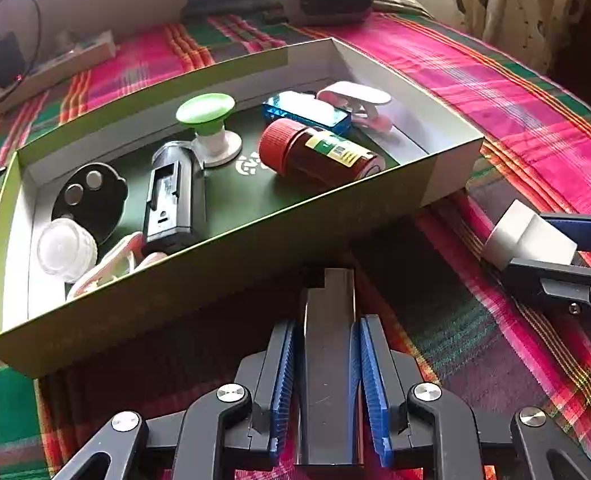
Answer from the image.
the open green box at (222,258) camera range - 0.12m
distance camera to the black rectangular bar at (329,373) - 0.11m
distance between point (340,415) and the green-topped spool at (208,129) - 0.15m
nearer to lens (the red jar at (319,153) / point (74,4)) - The red jar at (319,153)
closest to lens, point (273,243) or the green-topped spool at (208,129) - Point (273,243)
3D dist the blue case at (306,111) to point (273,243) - 0.10m
